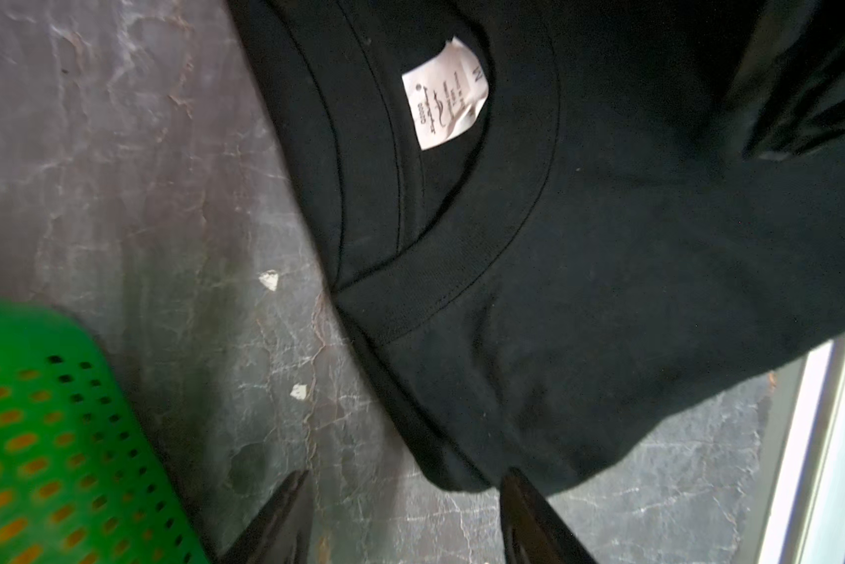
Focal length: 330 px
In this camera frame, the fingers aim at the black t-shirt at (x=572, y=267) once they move up.
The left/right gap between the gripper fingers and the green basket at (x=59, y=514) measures 9 centimeters to the left.
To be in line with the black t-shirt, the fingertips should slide 7 centimeters to the right.
